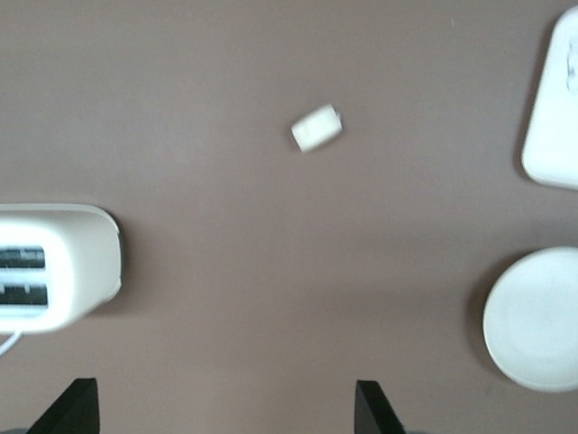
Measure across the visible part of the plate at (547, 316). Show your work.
Physical span ≈ 19.9 cm
Opposite edges: (547, 249), (547, 390)
Span in the image = 390 - 249 = 141 px
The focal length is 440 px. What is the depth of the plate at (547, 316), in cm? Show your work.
Depth = focal length · physical span / span in the image = 440 · 19.9 / 141 = 62.1 cm
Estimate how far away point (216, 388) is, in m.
0.651
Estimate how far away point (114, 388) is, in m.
0.657
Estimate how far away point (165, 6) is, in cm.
57.7
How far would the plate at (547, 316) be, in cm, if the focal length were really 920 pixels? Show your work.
Depth = focal length · physical span / span in the image = 920 · 19.9 / 141 = 129.8 cm
